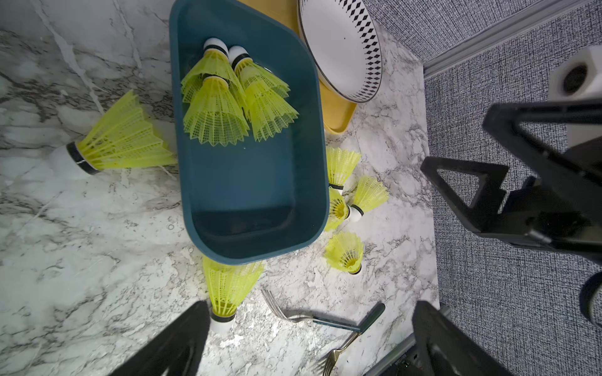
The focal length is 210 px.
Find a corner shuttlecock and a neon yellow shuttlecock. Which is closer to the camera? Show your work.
Corner shuttlecock: pixel (371, 197), depth ≈ 37.8 cm
Neon yellow shuttlecock: pixel (343, 253), depth ≈ 33.8 cm
Comparison: 33.8 < 37.8
Closer: neon yellow shuttlecock
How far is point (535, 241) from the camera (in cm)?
14.5
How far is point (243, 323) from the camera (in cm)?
25.7
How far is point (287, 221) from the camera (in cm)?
29.8
